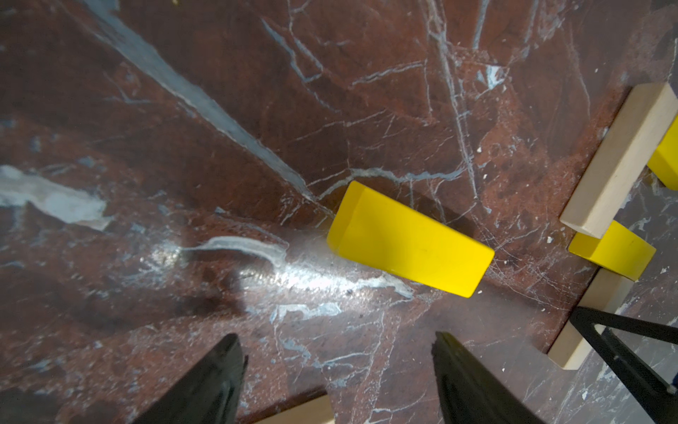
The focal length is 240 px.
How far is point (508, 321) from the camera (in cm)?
18.4
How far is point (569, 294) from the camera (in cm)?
20.3
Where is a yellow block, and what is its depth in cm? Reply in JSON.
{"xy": [382, 234], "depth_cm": 10.3}
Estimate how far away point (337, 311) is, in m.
0.127
